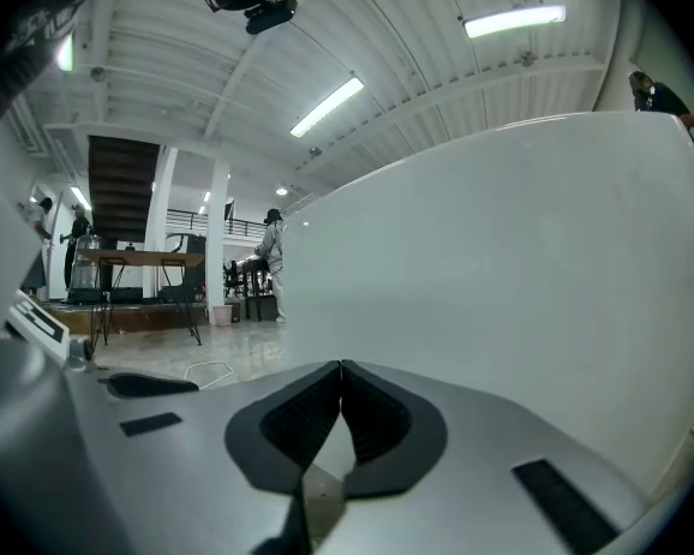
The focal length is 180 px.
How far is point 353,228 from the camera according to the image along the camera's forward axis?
23.9 centimetres

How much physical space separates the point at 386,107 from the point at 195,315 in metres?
3.986

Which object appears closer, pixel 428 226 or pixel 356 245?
pixel 428 226

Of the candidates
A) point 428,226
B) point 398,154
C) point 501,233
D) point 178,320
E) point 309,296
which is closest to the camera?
point 501,233

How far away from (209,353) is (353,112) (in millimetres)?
3381

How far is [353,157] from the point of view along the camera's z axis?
3.239 metres

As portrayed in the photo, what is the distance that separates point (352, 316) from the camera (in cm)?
24.3

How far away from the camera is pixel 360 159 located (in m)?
3.297

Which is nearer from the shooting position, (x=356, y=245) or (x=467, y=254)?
(x=467, y=254)

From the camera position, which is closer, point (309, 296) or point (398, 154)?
point (309, 296)

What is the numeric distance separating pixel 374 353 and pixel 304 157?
3.870 m

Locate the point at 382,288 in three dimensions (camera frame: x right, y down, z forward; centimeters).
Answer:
(4.2, 1.4, 21.5)

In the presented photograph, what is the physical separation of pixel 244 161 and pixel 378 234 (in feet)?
11.698

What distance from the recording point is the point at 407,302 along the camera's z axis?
196 millimetres

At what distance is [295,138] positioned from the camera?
8.353 feet

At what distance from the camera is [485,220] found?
0.471 feet

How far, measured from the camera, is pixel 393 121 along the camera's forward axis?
2.133 m

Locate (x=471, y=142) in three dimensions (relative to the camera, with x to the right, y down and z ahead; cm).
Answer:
(13.3, -14.0, 14.2)

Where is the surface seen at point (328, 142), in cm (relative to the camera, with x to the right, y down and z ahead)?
(-30.7, -240.7, 274.3)

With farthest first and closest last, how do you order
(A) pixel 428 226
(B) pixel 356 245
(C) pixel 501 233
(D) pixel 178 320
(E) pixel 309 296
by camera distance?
1. (D) pixel 178 320
2. (E) pixel 309 296
3. (B) pixel 356 245
4. (A) pixel 428 226
5. (C) pixel 501 233

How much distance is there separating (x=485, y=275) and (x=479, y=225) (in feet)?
0.156

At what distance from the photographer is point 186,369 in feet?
2.444

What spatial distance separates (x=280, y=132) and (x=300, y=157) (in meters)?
0.770
